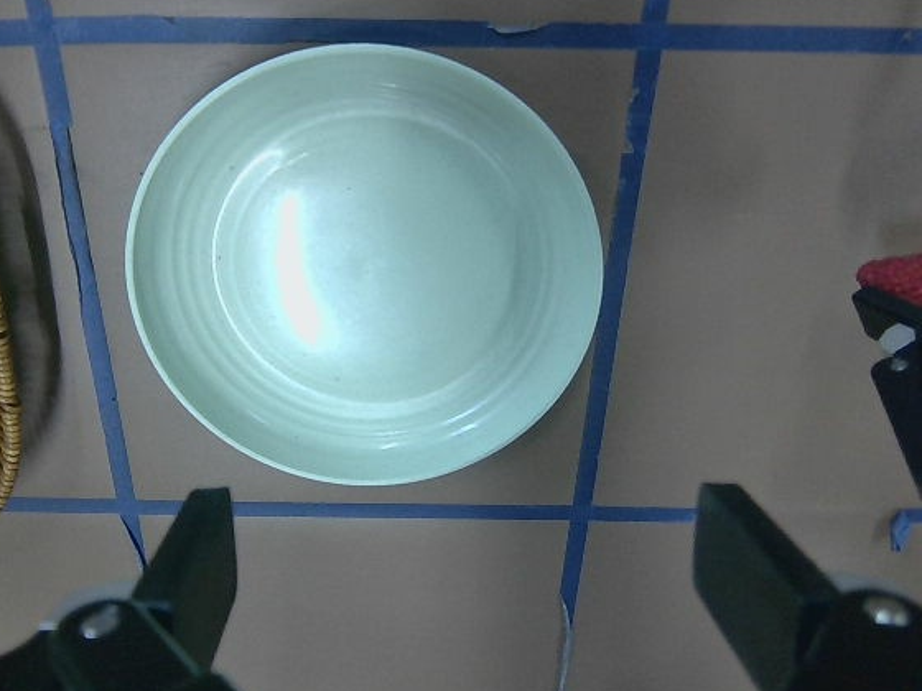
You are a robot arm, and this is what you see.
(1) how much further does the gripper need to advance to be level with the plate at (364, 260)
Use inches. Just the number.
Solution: 7.1
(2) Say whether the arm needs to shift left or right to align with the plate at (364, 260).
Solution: left
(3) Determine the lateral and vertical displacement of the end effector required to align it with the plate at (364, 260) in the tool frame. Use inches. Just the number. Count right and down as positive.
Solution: -1.3, -1.0
